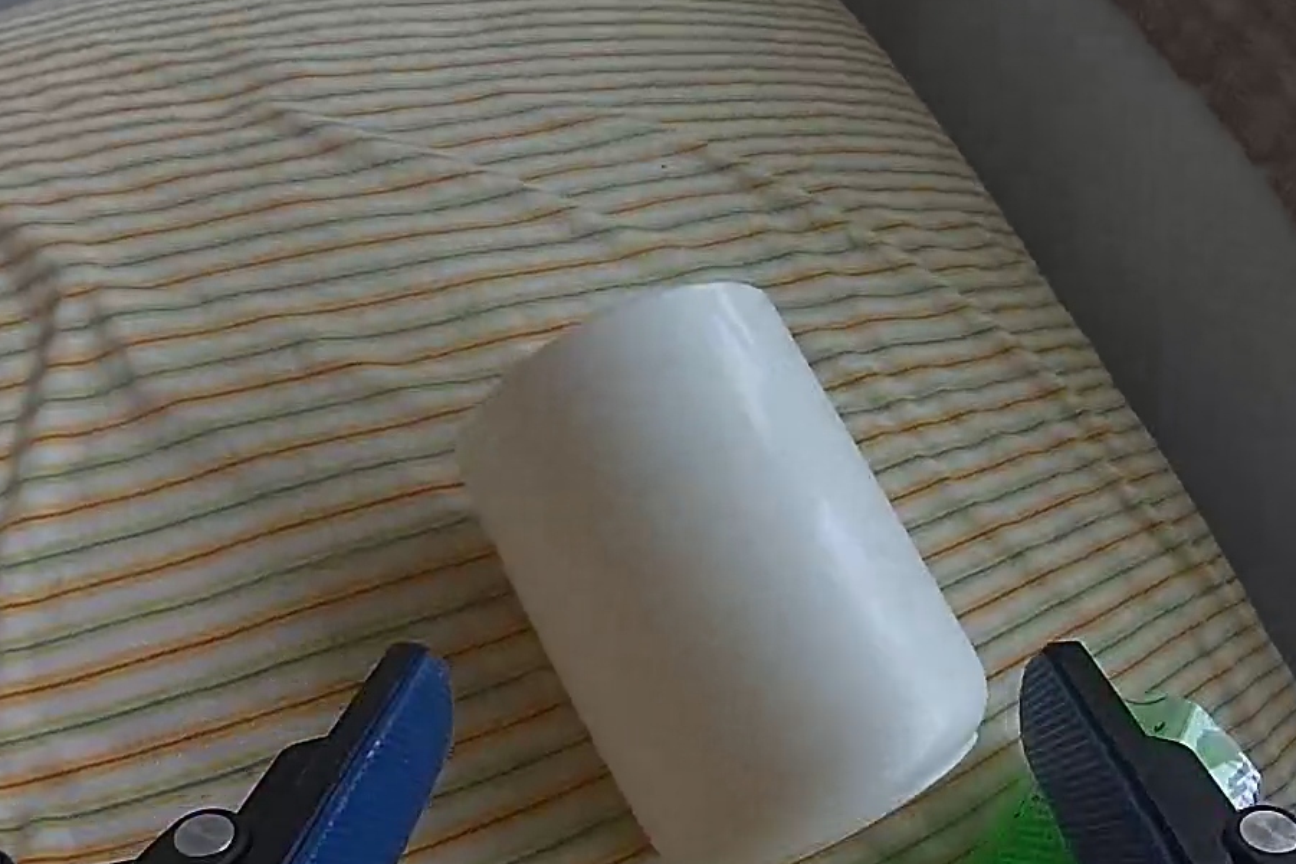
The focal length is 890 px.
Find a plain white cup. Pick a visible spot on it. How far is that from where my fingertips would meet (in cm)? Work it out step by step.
Where the fingertips would meet: at (744, 661), depth ≈ 12.9 cm
Plain white cup: at (765, 664), depth ≈ 13.4 cm
Forward = object depth - fingertip depth = 13.4 - 12.9 = 0.5 cm
Right of the fingertips ≈ 0.3 cm
Down from the fingertips ≈ 0.2 cm
Distance = √(forward² + right² + down²) = √(0.5² + 0.3² + 0.2²) = 0.6 cm
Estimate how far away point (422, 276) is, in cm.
21.7
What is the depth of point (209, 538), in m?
0.165
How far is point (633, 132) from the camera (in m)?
0.270
